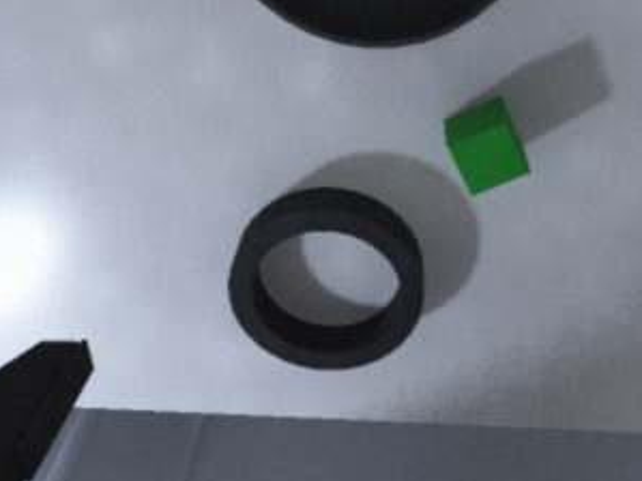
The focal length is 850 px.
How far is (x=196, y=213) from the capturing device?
44.4 cm

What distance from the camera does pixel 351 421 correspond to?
31.05 inches

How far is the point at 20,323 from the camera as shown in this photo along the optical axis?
1.613ft

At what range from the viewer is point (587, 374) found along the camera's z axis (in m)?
0.48

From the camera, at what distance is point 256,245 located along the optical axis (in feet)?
1.38

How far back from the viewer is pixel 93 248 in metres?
0.46

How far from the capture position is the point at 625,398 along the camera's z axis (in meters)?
0.48

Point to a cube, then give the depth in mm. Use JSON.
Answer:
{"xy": [486, 147], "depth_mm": 375}

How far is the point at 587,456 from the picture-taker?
0.75 meters
